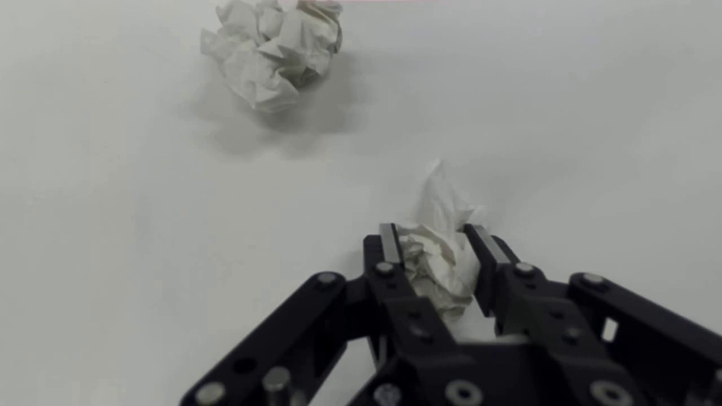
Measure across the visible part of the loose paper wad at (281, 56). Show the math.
Physical size ≈ 4.4 cm
Edge pixels: (209, 56), (333, 56)
Size in pixels = 333 - 209 = 124 px
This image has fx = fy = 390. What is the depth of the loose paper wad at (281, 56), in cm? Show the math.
Depth = focal length * physical size / size in pixels = 390 * 4.4 / 124 = 13.8 cm
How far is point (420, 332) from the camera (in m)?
0.090
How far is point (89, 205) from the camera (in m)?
0.167
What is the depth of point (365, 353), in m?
0.180
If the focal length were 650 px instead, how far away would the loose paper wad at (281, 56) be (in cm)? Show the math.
Depth = focal length * physical size / size in pixels = 650 * 4.4 / 124 = 23.1 cm
